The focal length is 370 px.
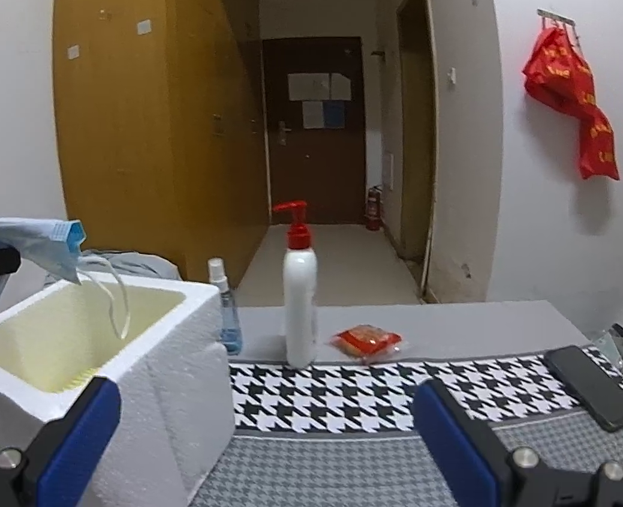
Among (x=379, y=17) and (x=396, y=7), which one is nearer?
(x=396, y=7)

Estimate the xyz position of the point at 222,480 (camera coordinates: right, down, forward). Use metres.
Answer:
(-0.074, 0.202, 0.275)

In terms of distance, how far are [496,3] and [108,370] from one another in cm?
157.2

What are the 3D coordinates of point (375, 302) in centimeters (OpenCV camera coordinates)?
(40.7, 30.4, 230.4)

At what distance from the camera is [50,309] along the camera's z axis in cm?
27.5

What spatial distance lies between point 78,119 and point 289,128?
266.7 cm

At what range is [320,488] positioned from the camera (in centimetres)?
27.2

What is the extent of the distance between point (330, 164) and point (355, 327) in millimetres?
3516

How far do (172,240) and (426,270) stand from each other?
1.539 metres

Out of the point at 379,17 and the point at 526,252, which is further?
the point at 379,17

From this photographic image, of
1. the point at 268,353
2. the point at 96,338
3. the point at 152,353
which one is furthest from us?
the point at 268,353

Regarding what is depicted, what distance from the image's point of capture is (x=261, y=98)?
355.5 centimetres

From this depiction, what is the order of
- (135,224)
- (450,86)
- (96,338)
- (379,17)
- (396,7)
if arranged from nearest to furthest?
(96,338) → (135,224) → (450,86) → (396,7) → (379,17)

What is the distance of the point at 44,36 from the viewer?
1.102 meters

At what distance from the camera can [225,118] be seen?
216.1 centimetres

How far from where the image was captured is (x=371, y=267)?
287.1cm

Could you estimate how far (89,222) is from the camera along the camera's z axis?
145.8 cm

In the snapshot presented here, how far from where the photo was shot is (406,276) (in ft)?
8.832

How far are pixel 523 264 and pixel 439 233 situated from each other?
737mm

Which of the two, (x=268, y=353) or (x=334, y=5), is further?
(x=334, y=5)

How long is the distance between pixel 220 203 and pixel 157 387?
1.959m

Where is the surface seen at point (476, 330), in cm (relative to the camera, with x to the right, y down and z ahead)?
(25.8, 11.4, 51.7)

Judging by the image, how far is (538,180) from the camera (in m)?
1.237
